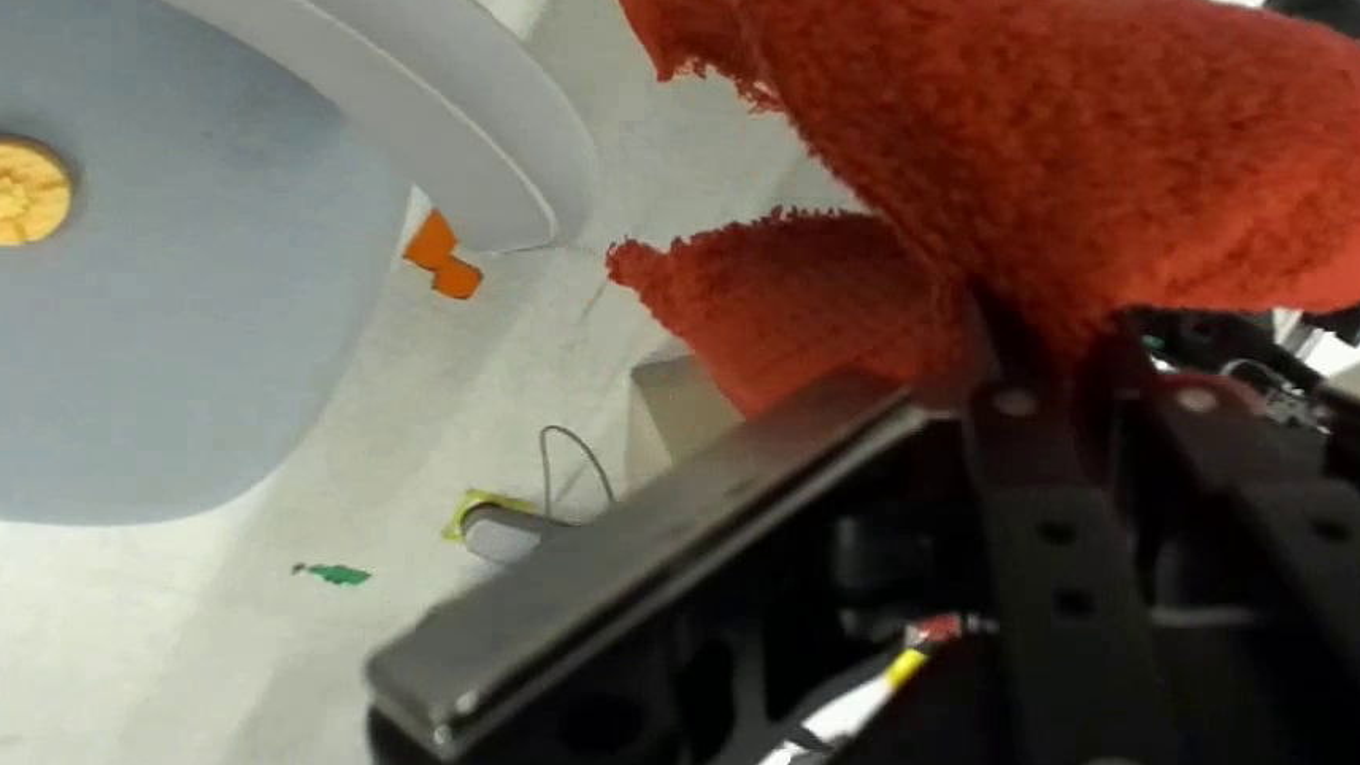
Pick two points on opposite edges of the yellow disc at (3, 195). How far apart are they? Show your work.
Real span: about 7.6 cm
Edges: (0, 246), (7, 133)
Apparent span = sqrt((7 - 0)^2 + (246 - 133)^2) = 113 px
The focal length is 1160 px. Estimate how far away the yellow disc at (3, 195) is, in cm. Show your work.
Distance from the camera = focal length * real span / apparent span = 1160 * 7.6 / 113 = 78.0 cm
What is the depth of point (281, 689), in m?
1.53
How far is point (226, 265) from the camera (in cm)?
84.2
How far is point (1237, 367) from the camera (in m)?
0.90
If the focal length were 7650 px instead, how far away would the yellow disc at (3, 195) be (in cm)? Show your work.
Distance from the camera = focal length * real span / apparent span = 7650 * 7.6 / 113 = 514.5 cm
